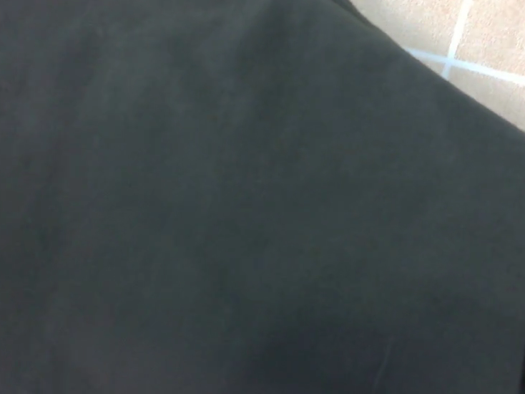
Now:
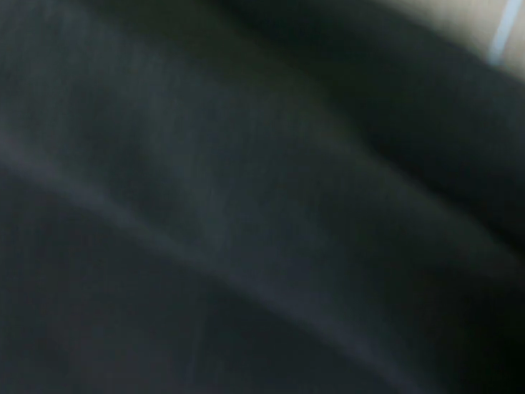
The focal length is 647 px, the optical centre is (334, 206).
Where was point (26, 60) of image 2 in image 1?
[296, 164]
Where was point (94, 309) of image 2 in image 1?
[305, 313]
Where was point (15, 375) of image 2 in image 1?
[245, 361]
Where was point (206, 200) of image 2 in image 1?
[385, 239]
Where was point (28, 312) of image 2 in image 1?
[264, 315]
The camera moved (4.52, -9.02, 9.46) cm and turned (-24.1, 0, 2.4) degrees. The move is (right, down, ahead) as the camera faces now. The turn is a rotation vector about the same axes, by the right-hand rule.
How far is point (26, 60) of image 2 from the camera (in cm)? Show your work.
Same point in image 1: (296, 164)
Lens distortion: small
Corrected for the turn = (296, 164) rotated by (24.1, 0, -2.4) degrees = (283, -133)
Parallax in x = 283 - 26 = 257 px
Pixels from centre = 283 - 334 = -51 px
Depth = (focal length · move right - pixels from centre · move ahead) / parallax = (647 · 4.52 - (-51) · 9.46) / 257 = (2924.44 - (-482.46)) / 257 = 3406.9 / 257 = 13.3 cm
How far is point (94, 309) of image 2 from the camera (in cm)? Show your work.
Same point in image 1: (305, 313)
Lens distortion: small
Corrected for the turn = (305, 313) rotated by (24.1, 0, -2.4) degrees = (303, 37)
Parallax in y = 37 - 309 = -272 px
Pixels from centre = 37 - 206 = -169 px
Depth = (focal length · move down - pixels from centre · move ahead) / parallax = (647 · (-9.02) - (-169) · 9.46) / (-272) = (-5835.94 - (-1598.74)) / (-272) = -4237.2 / (-272) = 15.6 cm
